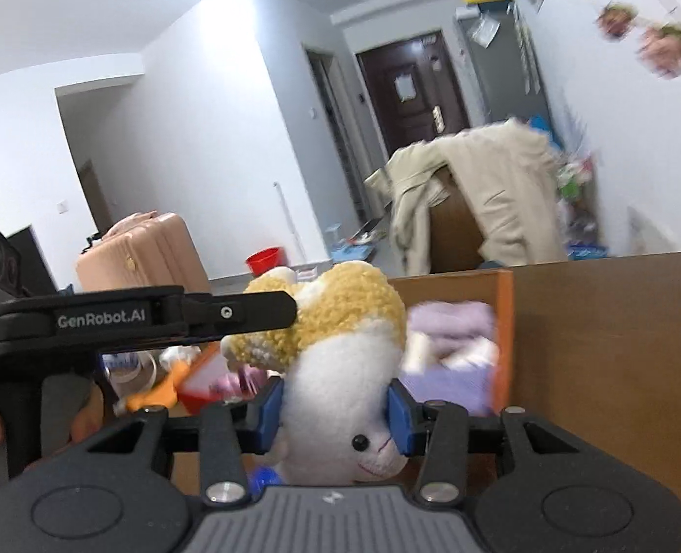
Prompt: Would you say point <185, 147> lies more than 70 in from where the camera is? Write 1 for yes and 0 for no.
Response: 1

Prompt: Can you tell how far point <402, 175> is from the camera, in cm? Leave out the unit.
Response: 106.4

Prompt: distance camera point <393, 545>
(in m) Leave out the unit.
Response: 0.040

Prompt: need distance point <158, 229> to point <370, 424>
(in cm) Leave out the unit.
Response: 64.3

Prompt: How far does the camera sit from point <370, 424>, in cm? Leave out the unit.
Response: 12.5

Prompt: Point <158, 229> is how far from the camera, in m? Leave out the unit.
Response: 0.637

